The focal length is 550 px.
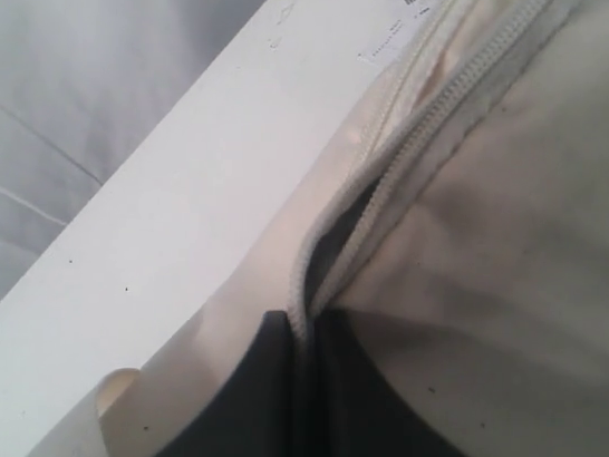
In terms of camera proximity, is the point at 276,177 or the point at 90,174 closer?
the point at 276,177

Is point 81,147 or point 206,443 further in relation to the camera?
point 81,147

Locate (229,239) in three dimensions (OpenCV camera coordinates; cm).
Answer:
(-4.4, 0.6, 31.9)

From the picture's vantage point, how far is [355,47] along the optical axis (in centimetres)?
35.5

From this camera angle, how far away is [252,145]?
1.153 feet

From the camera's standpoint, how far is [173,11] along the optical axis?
1.418 feet

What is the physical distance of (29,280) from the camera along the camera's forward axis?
0.380m

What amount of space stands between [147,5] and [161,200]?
166 mm

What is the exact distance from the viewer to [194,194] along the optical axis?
0.351m

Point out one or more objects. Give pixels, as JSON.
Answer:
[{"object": "top zipper", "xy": [419, 130]}]

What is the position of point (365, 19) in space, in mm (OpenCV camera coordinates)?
(41, -140, 363)

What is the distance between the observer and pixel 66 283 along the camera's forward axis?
1.183ft

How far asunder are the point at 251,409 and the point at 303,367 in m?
0.029

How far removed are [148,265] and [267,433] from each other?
0.277m

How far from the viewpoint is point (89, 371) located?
1.037 feet

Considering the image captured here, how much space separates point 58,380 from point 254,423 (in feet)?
0.947

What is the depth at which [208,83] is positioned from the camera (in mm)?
406

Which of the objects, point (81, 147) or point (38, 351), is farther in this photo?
point (81, 147)
